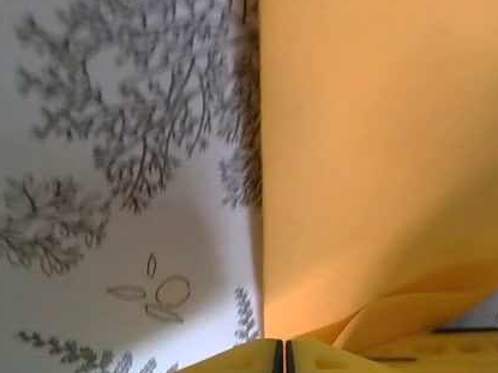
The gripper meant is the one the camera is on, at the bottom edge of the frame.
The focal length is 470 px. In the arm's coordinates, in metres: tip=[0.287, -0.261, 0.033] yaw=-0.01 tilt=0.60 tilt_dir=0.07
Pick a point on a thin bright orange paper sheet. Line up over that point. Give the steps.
Thin bright orange paper sheet: pixel (405, 7)
Where the gripper would land: (239, 312)
Gap right in the picture ≈ 0.042 m
Gap up in the picture ≈ 0.064 m
Picture right, in the arm's axes = (cos(yaw), sin(yaw)) = (cos(-0.01), sin(-0.01)) = (1.000, -0.010)
Picture up, in the arm's axes = (-sin(yaw), cos(yaw)) = (0.010, 1.000)
Move = gap right × picture right + gap up × picture up = 0.042 × (1.000, -0.010) + 0.064 × (0.010, 1.000) = (0.043, 0.064) m
Goal = tip + move = (0.287, -0.261) + (0.043, 0.064) = (0.330, -0.197) m
Distance to move = √(0.043² + 0.064²) = 0.077 m
Lined up before moving (within 0.02 m)? 0.077 ≥ 0.02, so no
